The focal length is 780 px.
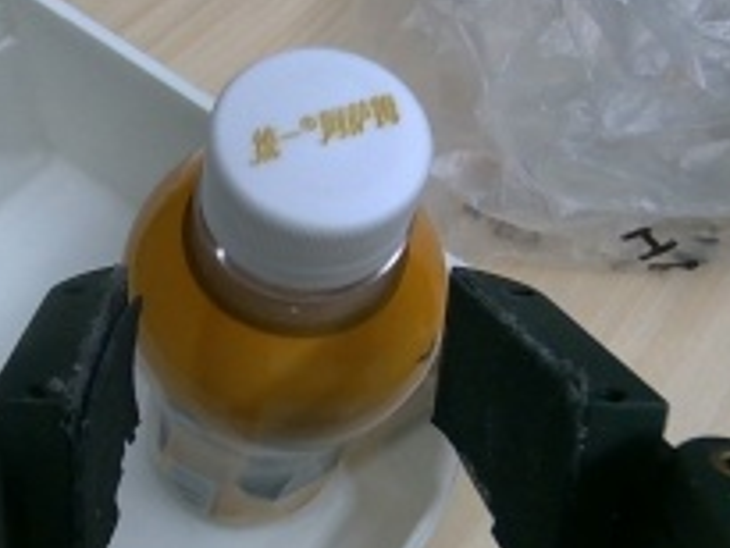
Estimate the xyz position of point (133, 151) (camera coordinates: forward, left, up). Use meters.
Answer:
(0.241, 0.075, 0.040)

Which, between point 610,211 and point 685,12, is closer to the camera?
point 685,12

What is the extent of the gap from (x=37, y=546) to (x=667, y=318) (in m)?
0.268

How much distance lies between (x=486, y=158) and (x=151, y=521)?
15.5 centimetres

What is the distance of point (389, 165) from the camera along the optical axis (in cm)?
9.8

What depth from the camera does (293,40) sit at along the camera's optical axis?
1.053ft

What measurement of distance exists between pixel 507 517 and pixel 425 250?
0.042 m

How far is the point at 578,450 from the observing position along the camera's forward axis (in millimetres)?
77

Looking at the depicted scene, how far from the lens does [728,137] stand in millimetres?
254

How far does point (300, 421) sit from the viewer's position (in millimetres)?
124

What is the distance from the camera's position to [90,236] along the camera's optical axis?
0.872 feet

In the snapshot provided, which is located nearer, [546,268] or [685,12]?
[685,12]

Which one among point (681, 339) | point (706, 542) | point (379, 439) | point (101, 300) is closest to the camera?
point (706, 542)

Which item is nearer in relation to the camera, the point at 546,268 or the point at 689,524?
the point at 689,524

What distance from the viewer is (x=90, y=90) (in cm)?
22.9

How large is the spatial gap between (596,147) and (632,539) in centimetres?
19.1

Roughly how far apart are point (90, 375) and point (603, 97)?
209 millimetres

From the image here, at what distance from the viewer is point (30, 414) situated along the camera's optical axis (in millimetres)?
67

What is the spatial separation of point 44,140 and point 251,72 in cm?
19.8

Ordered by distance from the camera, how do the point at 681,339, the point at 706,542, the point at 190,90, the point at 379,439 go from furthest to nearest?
the point at 681,339, the point at 379,439, the point at 190,90, the point at 706,542

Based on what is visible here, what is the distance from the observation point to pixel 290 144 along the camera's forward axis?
9.7 cm

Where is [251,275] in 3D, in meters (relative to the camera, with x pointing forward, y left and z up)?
(0.106, 0.016, 0.000)

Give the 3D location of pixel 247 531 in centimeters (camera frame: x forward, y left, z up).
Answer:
(23.7, 3.7, -8.0)
